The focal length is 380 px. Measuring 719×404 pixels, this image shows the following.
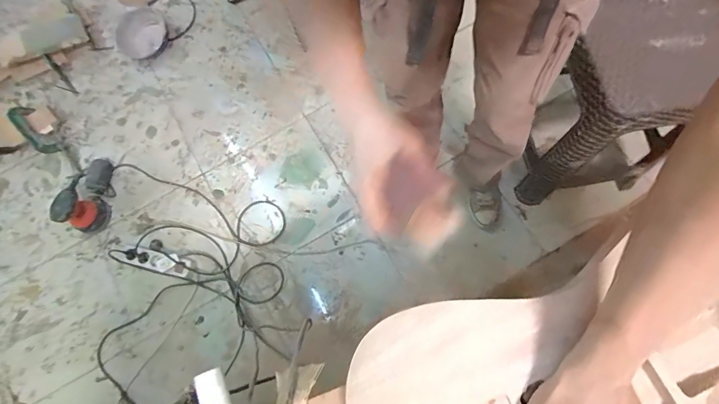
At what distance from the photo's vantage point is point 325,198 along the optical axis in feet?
3.94

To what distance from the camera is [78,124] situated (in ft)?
4.24

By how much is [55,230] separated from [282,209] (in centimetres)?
72.6

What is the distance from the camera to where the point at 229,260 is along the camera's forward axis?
116.5 cm

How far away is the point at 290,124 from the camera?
1288mm

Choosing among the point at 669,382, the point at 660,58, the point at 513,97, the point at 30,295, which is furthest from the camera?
the point at 30,295

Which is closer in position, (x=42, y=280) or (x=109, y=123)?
(x=42, y=280)

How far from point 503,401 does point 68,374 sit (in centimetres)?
121.1

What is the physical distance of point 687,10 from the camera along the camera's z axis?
765 mm

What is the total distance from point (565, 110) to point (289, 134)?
34.73 inches

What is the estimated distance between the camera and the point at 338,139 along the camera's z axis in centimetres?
123.5

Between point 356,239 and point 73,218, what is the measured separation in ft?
2.75

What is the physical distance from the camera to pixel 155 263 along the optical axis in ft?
3.76

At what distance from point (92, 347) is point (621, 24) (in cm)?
157.8

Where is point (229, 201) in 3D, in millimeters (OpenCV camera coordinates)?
(-421, -2, 1226)

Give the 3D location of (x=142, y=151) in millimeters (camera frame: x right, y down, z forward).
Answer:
(-739, -171, 1284)

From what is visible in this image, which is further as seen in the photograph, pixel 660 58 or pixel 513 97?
pixel 660 58

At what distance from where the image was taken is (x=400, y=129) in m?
0.41

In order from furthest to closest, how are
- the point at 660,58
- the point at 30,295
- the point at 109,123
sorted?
the point at 109,123 > the point at 30,295 > the point at 660,58

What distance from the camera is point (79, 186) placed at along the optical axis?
113.7 centimetres

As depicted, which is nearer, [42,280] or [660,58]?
[660,58]

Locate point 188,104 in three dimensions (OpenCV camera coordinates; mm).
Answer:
(-595, -339, 1319)

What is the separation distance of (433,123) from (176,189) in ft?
2.76
